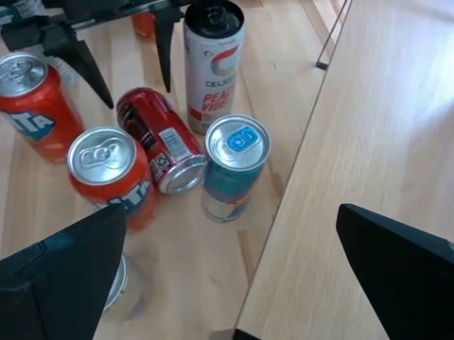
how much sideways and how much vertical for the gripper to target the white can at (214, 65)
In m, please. Left 0.007 m, up 0.044 m.
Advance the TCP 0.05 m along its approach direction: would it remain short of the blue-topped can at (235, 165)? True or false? True.
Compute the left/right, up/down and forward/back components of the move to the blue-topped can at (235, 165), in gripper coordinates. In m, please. Right 0.008 m, down 0.026 m, forward 0.125 m.
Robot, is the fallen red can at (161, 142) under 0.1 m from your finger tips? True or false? False.
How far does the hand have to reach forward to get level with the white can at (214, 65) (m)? 0.210 m.
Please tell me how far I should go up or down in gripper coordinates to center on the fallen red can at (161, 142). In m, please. Down 0.032 m.
